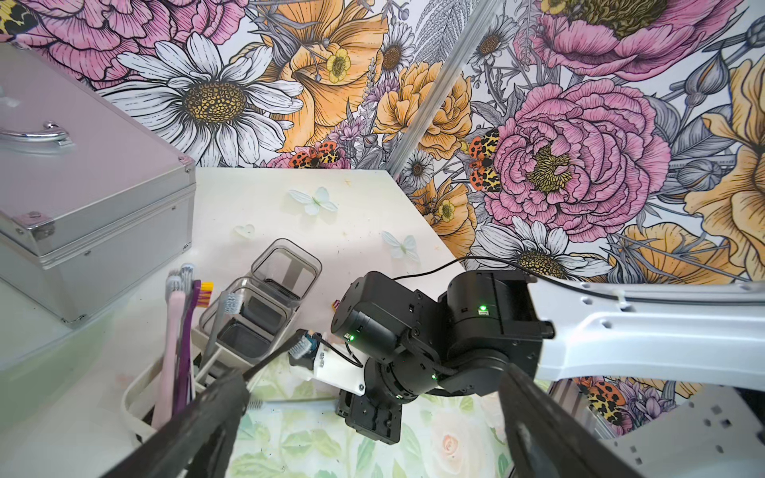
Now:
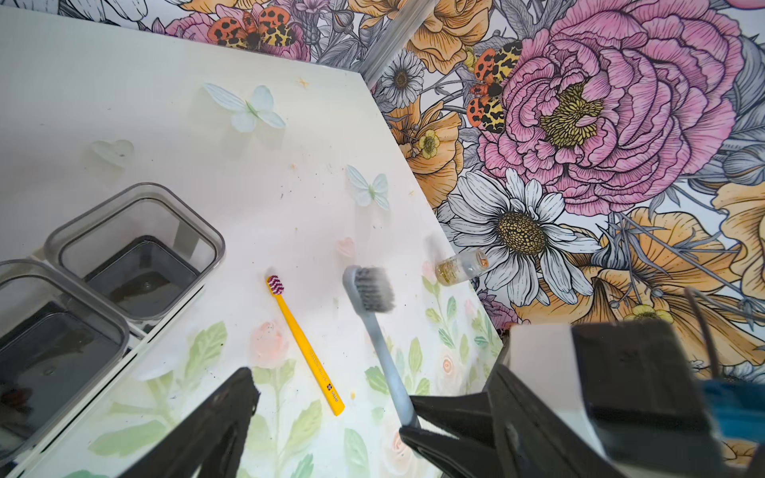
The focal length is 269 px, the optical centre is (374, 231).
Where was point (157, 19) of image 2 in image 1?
[263, 160]
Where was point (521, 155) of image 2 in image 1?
[520, 204]
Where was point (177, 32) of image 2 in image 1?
[272, 165]
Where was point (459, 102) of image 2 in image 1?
[463, 175]
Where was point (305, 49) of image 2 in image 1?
[346, 162]
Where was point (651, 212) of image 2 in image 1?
[640, 227]
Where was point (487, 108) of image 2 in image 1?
[485, 176]
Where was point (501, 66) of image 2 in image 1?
[487, 146]
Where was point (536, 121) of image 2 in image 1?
[523, 177]
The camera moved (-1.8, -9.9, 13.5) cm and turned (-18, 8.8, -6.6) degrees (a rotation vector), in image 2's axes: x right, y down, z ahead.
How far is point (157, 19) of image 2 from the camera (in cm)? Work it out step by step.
In image 1: (263, 160)
Lens distortion: small, but non-square pixels can throw off triangulation
Depth ≈ 37.9 cm
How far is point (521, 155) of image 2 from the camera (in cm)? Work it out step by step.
In image 1: (520, 204)
Lens distortion: small
Corrected for the turn = (520, 204) rotated by (18, -8.8, 6.6) degrees = (485, 134)
Disparity in x = 485 - 521 = -36 px
Pixels from centre = 485 - 374 = 111 px
Depth = (focal length · move right - pixels from centre · move ahead) / disparity = (269 · (-1.8) - 111 · 13.5) / (-36) = (-484.2 - 1498.5) / (-36) = -1982.7 / (-36) = 55.1 cm
